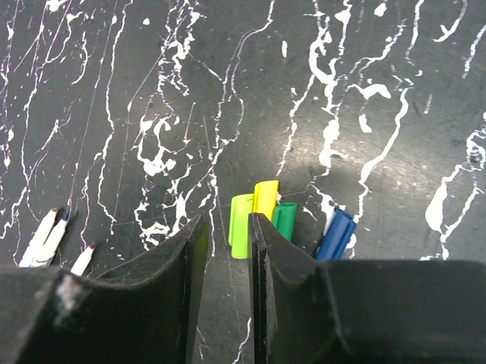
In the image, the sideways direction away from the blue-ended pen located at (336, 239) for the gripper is left.
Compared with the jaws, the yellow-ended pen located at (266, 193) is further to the right in the image.
